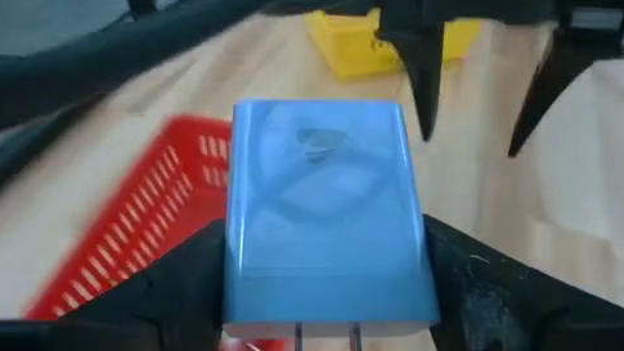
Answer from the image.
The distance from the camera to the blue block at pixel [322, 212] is 93 millimetres.
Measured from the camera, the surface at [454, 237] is 92 millimetres away.
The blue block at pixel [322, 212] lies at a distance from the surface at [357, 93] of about 289 millimetres.
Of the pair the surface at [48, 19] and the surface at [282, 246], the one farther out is the surface at [48, 19].
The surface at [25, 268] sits 254 millimetres from the camera.
